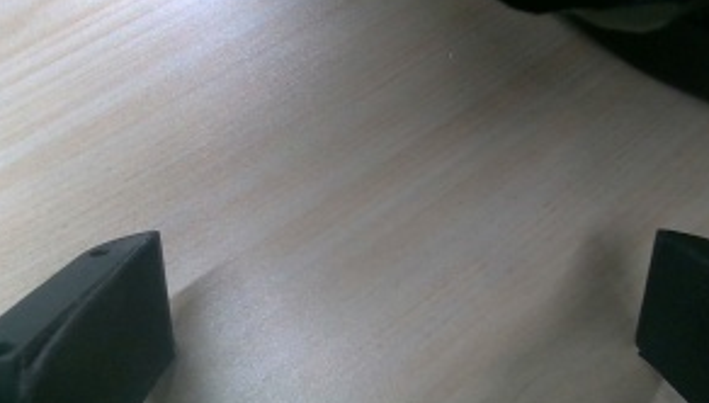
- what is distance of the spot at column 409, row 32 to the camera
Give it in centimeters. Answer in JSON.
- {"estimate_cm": 14}
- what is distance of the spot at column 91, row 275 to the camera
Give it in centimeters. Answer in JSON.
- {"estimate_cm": 7}
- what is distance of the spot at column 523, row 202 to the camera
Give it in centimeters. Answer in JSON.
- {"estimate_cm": 12}
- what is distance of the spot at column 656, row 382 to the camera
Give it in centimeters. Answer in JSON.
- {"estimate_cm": 10}
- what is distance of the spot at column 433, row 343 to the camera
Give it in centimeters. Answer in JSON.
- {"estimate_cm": 10}
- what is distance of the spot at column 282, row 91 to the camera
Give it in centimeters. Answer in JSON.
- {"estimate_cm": 13}
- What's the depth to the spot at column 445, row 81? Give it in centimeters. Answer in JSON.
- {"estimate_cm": 13}
